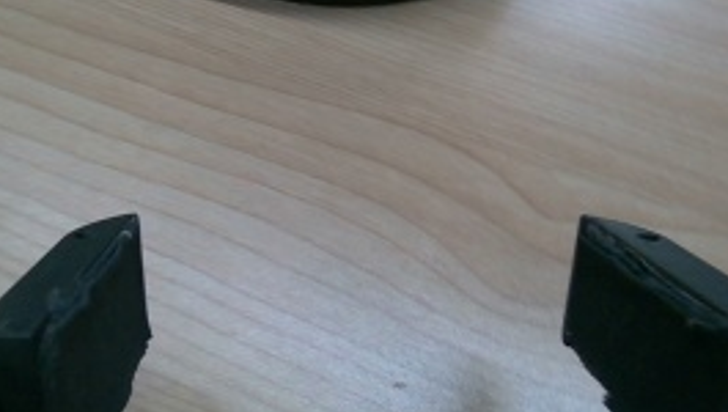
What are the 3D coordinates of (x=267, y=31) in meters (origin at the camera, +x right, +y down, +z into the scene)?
(-0.030, -0.053, 0.180)

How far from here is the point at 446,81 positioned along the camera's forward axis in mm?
174

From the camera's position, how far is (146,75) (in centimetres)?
17.0

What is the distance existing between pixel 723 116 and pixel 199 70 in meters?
0.146

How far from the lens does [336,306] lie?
13.8cm

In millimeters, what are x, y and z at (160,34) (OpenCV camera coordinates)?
(-62, -53, 178)

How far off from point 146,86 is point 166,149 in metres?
0.024

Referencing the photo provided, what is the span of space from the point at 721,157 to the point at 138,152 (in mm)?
153

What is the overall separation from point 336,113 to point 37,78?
0.089 m

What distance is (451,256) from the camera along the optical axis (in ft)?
0.479

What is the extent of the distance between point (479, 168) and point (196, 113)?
0.257 feet

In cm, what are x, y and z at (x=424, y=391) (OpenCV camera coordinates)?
(1.3, 4.0, 13.0)

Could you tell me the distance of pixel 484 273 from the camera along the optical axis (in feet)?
0.474

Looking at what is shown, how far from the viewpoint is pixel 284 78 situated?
0.171 meters

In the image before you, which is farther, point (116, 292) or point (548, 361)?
point (548, 361)

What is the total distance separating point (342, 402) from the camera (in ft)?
0.418

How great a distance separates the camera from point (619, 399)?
0.087 m

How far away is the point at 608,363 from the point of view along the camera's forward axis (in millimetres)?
89

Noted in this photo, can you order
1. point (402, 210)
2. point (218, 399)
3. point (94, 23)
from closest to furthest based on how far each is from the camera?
point (218, 399)
point (402, 210)
point (94, 23)

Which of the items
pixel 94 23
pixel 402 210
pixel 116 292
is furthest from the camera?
pixel 94 23

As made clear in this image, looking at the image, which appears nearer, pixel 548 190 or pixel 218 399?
pixel 218 399

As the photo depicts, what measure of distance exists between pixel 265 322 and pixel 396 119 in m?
0.067

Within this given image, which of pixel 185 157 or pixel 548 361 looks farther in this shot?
pixel 185 157
